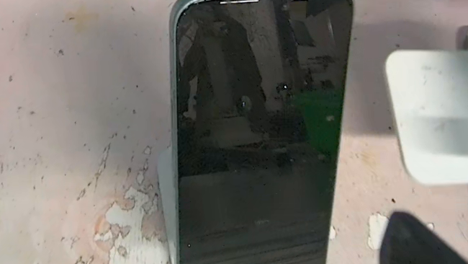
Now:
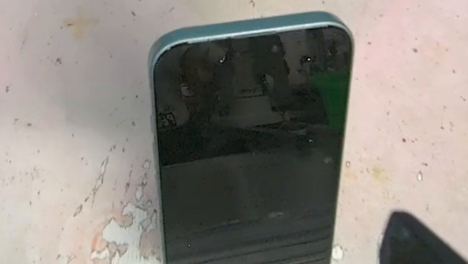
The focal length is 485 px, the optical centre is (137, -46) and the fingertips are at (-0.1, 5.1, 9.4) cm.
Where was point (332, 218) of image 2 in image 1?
[330, 201]
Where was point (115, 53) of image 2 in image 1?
[116, 46]
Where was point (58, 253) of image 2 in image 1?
[62, 235]
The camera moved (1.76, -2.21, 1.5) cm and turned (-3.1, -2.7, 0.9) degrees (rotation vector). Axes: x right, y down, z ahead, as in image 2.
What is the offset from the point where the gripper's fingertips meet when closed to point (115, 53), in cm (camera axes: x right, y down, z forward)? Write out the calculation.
Same point in image 1: (116, 46)
Lens distortion: small
Without the rotation = (116, 46) rotated by (3.1, 2.7, -0.9) degrees = (140, 19)
Shift in y = 19 − 53 = -34 px
Pixels from centre = 19 − (-46) = 65 px
Depth = (focal length × move down − pixels from centre × move ahead) / shift = (485 × (-2.21) − 65 × 1.5) / (-34) = (-1071.85 − 97.5) / (-34) = -1169.35 / (-34) = 34.4 cm
Right of the camera ≈ -1.5 cm
Down from the camera ≈ 6.5 cm
Offset = (right, down, depth) − fingertips = (-1.5, 6.5, 34.4) − (-0.1, 5.1, 9.4) = (-1.4, 1.4, 25.0) cm
Would the fingertips close on that exact spot? no
